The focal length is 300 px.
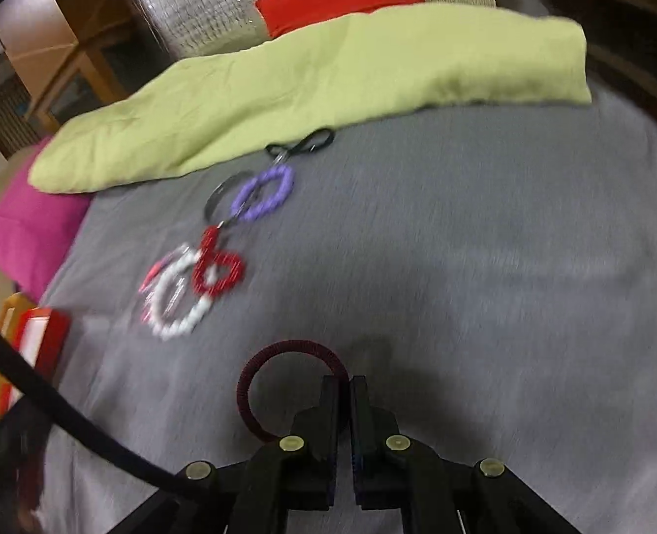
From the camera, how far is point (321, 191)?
0.228m

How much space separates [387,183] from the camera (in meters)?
0.211

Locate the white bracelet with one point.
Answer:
(177, 298)

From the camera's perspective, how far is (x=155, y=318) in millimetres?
193

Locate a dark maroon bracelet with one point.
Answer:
(285, 347)

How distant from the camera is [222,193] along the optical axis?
0.284 m

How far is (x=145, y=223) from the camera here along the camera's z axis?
1.055 feet

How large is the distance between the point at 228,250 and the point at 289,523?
0.186m

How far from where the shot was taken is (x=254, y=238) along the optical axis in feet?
0.720

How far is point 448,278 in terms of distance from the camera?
0.491 ft

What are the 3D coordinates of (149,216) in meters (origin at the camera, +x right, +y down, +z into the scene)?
(-0.222, -0.069, 0.329)

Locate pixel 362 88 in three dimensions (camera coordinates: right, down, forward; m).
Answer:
(0.032, -0.184, 0.271)

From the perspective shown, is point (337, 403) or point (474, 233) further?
point (474, 233)

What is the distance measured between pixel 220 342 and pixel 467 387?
0.139 metres

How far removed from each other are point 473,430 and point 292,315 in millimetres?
110

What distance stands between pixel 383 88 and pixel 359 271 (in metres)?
0.207

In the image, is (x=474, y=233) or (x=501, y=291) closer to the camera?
(x=501, y=291)

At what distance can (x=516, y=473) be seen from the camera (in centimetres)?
8.3

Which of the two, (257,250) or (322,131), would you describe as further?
(322,131)
